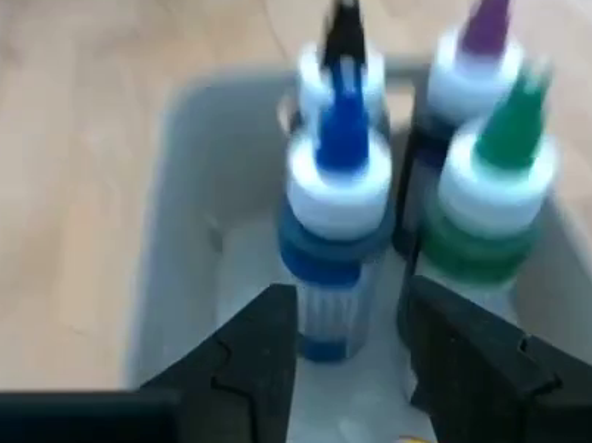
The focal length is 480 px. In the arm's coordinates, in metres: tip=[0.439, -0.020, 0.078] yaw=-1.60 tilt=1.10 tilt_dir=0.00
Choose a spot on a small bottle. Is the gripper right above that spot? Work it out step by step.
Small bottle: pixel (336, 215)
Where the gripper would land: (347, 424)
Gap right in the picture ~ -0.003 m
Gap up in the picture ~ 0.025 m
Picture right, in the arm's axes = (cos(yaw), sin(yaw)) = (cos(-1.60), sin(-1.60)) = (-0.029, -1.000)
Picture up, in the arm's axes = (-sin(yaw), cos(yaw)) = (1.000, -0.029)
Move = gap right * picture right + gap up * picture up = -0.003 * (-0.029, -1.000) + 0.025 * (1.000, -0.029) = (0.025, 0.002) m
New position = tip + move = (0.439, -0.020) + (0.025, 0.002) = (0.464, -0.018) m
Distance to move = sqrt(0.025**2 + 0.002**2) = 0.025 m
Lined up (within 0.02 m)? 0.025 >= 0.02, so no
